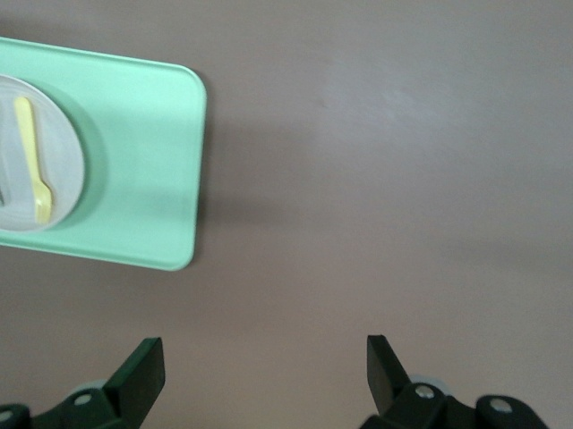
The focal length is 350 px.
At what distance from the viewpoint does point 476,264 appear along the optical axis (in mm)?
470

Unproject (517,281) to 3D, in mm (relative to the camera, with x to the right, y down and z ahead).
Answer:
(317, 90, 475)

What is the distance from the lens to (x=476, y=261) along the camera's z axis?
0.469 meters

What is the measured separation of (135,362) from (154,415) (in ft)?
1.751

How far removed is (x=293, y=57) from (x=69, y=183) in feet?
1.091

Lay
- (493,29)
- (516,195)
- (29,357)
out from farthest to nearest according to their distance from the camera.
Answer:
(29,357) > (516,195) > (493,29)

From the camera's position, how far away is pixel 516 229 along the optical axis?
17.91 inches

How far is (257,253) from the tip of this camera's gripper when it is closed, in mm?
314

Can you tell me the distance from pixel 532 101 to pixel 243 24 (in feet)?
1.169

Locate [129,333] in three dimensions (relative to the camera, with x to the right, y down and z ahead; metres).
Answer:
(-0.240, 0.178, 0.518)

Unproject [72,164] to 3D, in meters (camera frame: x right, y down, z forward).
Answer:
(-0.281, -0.068, 0.447)

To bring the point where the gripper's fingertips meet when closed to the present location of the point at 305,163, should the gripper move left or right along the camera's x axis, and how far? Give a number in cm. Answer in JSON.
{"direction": "right", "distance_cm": 3.3}

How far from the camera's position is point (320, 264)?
47.8 cm

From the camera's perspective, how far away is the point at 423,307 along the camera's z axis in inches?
19.29

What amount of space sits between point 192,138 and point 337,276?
266mm

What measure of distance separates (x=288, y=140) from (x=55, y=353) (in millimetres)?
485

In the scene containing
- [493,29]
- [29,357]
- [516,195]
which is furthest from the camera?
[29,357]

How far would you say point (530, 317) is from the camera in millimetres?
489

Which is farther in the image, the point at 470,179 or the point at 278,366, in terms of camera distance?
the point at 278,366

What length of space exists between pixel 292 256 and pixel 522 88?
0.350m

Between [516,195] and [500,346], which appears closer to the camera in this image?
[516,195]

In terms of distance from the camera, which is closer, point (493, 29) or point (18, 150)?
point (493, 29)

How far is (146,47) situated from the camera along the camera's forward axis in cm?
41.0

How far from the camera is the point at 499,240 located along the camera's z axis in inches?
18.12

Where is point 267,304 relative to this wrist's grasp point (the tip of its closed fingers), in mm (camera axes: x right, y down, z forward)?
(-20, 67, 333)

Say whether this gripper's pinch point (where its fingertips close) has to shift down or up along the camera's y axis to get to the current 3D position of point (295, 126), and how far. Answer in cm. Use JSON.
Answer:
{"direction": "up", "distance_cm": 17.1}

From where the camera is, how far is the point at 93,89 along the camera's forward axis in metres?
0.423
